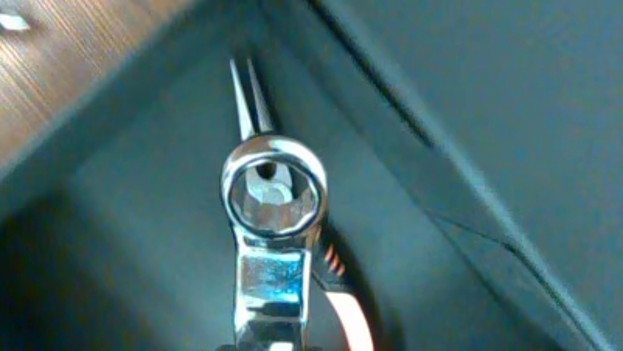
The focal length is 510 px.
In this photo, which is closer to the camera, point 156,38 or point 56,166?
point 156,38

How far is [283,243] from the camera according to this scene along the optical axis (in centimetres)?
8.5

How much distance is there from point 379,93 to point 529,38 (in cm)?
5.5

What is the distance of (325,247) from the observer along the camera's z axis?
22.6 centimetres

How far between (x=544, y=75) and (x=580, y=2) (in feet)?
0.123

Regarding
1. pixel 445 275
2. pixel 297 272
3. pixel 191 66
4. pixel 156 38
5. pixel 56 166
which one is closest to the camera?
pixel 297 272

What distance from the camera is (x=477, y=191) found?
151 millimetres

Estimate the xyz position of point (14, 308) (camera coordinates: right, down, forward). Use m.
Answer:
(-0.136, 0.061, 0.218)

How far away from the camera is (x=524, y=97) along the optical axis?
0.537 feet

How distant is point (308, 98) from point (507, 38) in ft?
0.281

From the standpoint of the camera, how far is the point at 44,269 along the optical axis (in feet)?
0.724

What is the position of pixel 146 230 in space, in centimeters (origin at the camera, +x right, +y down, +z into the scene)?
(-7.5, 2.5, 22.3)

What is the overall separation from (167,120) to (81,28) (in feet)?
0.179

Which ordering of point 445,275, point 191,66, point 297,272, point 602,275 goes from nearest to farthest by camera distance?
point 297,272
point 602,275
point 191,66
point 445,275

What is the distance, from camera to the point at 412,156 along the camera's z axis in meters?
0.179

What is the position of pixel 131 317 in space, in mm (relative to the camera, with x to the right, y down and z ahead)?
(-84, 66, 226)

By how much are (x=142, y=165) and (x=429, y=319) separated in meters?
0.150

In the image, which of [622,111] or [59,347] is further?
[59,347]

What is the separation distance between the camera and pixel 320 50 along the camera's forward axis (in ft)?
0.581

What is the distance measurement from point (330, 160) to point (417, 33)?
3.43 inches

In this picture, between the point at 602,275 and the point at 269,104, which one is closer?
the point at 602,275

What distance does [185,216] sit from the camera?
224mm

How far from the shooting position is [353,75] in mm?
167
